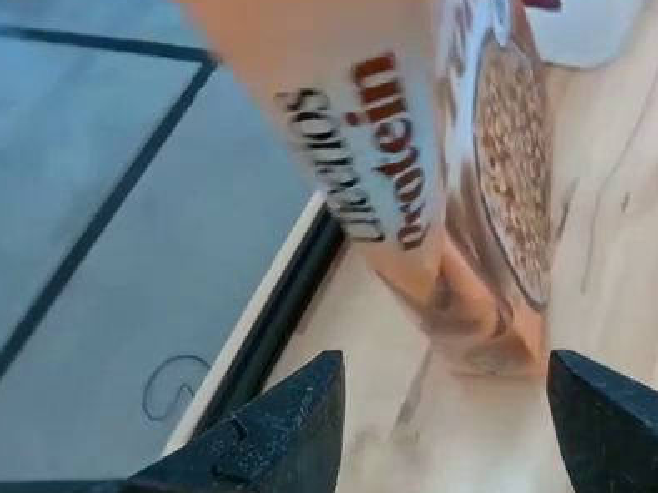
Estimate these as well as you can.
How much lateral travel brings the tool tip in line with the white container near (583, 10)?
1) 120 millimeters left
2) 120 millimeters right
2) 120 millimeters right
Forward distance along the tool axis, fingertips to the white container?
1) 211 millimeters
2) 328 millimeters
2) 328 millimeters
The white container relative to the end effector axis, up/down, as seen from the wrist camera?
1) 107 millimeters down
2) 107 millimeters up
2) 107 millimeters up
